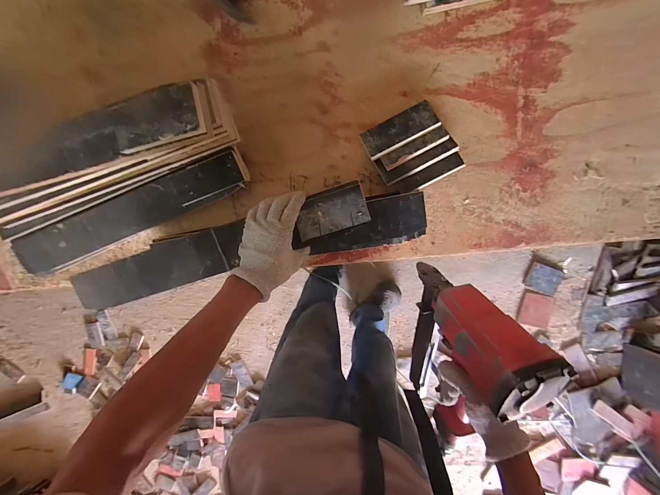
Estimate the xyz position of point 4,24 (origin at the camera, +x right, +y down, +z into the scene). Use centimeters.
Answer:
(-65.0, -44.5, 55.6)

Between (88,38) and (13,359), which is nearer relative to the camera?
(88,38)

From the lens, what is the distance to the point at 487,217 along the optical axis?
0.601 meters

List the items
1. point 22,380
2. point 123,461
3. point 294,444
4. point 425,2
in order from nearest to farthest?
point 123,461
point 294,444
point 425,2
point 22,380

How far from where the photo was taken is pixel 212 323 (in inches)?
14.66

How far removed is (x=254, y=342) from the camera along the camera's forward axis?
142.2cm

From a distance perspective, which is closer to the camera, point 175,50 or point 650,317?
point 175,50

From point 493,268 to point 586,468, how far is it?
4.028 ft

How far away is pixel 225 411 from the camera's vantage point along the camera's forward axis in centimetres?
148.1

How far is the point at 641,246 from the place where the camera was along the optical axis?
1239 millimetres

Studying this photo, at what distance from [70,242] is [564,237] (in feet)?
3.587

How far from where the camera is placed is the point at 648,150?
0.547 meters

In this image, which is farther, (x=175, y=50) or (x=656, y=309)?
(x=656, y=309)

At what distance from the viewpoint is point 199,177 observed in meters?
0.554

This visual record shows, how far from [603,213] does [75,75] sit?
44.57 inches

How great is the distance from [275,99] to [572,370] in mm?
610

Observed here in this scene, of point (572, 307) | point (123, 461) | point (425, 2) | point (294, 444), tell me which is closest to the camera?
point (123, 461)

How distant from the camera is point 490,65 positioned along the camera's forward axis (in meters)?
0.538

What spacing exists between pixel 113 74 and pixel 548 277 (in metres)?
1.668

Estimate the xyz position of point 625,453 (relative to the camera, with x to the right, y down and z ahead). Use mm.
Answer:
(1458, 1014, 1371)

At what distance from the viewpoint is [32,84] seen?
1.875 ft

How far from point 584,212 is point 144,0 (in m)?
0.982

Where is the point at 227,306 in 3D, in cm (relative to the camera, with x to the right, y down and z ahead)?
(-14.2, 8.2, 38.7)
